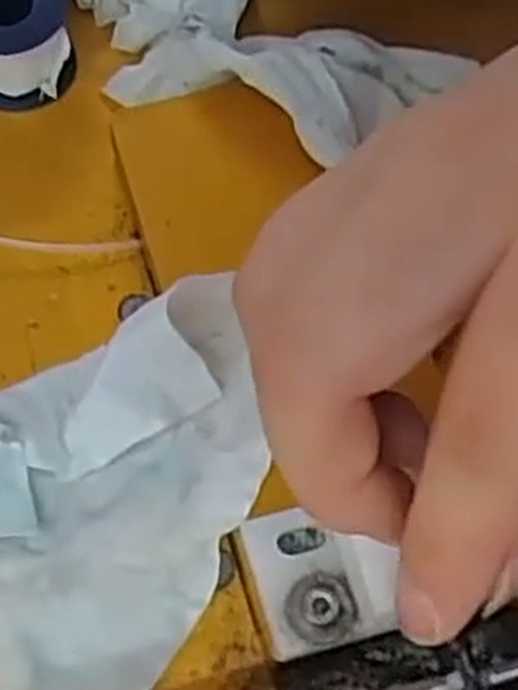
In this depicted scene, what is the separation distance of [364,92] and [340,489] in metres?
0.121

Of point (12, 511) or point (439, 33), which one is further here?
point (439, 33)

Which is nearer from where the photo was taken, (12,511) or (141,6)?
(12,511)

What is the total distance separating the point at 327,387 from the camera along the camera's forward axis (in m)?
0.149

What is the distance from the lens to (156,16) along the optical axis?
0.858ft

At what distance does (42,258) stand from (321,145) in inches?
2.73

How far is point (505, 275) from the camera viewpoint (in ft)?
0.469

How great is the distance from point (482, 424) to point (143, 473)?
8.7 centimetres

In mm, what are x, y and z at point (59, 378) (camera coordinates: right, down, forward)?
(-43, 7, 220)

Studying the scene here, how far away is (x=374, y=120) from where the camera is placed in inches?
9.75

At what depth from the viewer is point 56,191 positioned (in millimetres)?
248

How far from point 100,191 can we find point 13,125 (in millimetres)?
33

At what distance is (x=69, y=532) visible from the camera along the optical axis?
206 mm

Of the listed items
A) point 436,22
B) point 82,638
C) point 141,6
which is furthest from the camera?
point 436,22

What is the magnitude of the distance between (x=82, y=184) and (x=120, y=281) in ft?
0.097

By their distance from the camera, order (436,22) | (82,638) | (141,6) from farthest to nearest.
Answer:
(436,22)
(141,6)
(82,638)

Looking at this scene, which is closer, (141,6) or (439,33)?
(141,6)

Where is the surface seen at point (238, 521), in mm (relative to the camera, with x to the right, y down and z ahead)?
(-4, 33, 198)

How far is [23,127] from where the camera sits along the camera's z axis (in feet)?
0.839

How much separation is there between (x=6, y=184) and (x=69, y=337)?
0.159 feet

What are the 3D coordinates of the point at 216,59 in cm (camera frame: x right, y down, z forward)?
(-1.0, -6.7, 23.9)

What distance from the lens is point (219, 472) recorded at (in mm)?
202

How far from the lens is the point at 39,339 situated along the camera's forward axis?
22.8cm
